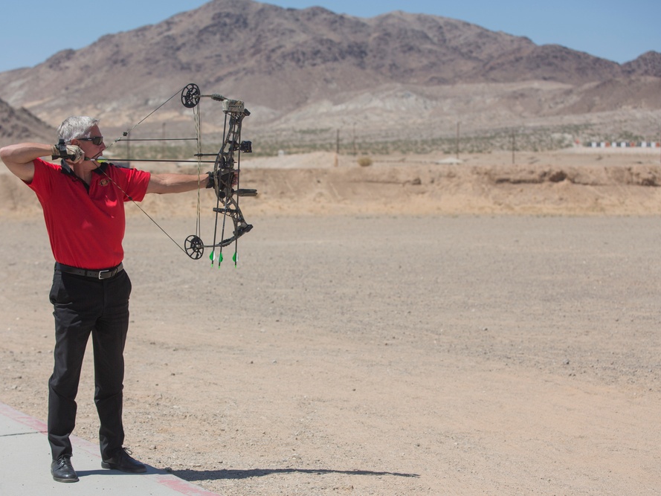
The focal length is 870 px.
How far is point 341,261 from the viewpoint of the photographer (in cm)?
1671

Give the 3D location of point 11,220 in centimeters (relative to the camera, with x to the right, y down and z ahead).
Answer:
(-955, -82, 2591)

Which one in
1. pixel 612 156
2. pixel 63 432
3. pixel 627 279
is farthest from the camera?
pixel 612 156

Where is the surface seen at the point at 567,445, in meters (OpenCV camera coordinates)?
(1.78, 1.48, 6.56)

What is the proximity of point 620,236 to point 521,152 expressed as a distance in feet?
109

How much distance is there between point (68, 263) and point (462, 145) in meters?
65.1

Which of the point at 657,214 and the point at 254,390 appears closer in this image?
the point at 254,390

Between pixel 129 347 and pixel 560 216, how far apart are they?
20.2m

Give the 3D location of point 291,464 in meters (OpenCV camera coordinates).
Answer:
(-0.26, 1.44, 5.80)

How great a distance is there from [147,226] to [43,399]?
17.1 m

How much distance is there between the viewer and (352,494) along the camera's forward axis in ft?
17.2

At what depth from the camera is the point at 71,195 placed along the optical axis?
5.02m

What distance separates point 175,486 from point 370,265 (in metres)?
11.4

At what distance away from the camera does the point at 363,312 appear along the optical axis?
469 inches

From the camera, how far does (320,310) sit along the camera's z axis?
39.6 feet

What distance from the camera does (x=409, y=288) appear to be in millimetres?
13722

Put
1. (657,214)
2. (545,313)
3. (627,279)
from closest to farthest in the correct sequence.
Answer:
(545,313) → (627,279) → (657,214)

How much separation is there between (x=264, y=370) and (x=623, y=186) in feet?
82.9

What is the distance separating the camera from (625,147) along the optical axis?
58.6 m

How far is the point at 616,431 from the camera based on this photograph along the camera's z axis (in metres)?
6.97

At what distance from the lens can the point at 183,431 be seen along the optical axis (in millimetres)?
6528

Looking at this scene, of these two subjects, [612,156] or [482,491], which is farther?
[612,156]

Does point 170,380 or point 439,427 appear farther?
point 170,380
